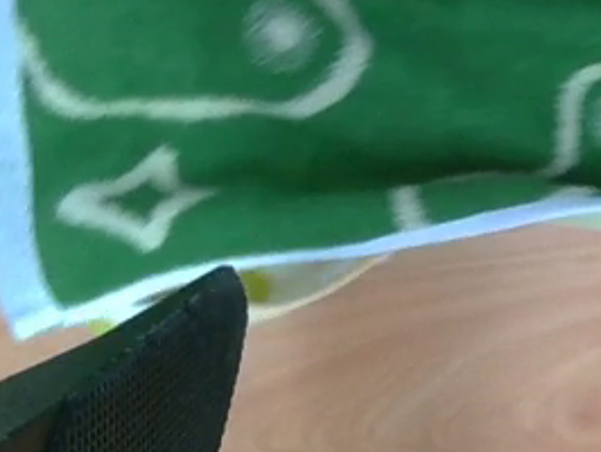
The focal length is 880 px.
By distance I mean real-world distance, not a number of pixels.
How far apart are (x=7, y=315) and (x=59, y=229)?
3.0 centimetres

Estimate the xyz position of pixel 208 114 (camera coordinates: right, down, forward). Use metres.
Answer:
(-0.027, -0.035, 0.282)

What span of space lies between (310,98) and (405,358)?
10.6 cm

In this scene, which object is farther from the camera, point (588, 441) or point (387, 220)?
point (588, 441)

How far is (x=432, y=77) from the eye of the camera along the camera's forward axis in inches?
11.16

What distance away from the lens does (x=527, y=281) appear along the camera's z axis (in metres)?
0.319

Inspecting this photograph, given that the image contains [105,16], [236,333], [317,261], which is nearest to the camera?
[236,333]

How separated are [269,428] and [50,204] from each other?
0.114 metres

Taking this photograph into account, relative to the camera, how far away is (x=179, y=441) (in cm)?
12.6

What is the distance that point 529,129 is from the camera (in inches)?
11.43

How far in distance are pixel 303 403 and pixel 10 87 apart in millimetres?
147

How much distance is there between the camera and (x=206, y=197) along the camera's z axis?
0.283 metres

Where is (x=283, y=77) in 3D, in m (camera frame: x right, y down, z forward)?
(-0.005, -0.046, 0.280)

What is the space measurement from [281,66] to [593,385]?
6.82 inches

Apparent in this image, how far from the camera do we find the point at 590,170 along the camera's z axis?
0.963 feet

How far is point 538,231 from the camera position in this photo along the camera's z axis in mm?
312

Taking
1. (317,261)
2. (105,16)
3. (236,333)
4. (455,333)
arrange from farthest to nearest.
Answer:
1. (455,333)
2. (317,261)
3. (105,16)
4. (236,333)

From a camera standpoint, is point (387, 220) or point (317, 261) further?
point (317, 261)

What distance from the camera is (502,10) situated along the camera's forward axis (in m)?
0.277

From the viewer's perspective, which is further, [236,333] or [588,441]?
[588,441]

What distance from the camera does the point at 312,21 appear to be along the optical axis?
0.276 m

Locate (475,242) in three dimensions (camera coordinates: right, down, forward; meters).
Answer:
(0.063, 0.006, 0.313)

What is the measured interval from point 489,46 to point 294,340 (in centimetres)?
12.5
